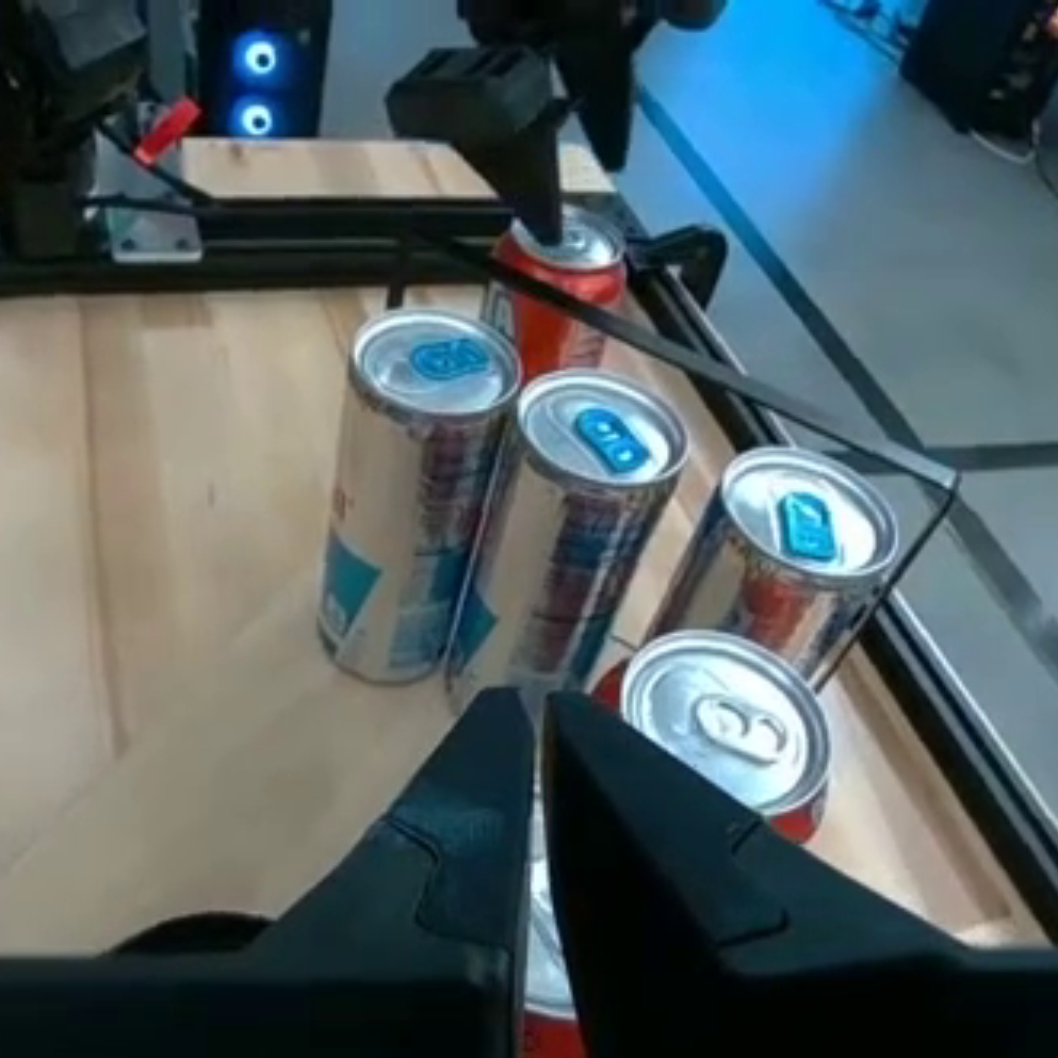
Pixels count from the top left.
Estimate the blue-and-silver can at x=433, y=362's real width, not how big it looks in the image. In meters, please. 0.048
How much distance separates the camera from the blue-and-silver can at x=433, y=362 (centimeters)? 31.7
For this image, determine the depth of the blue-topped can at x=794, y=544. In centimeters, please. 28.7
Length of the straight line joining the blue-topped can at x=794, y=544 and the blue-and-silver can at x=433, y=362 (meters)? 0.119
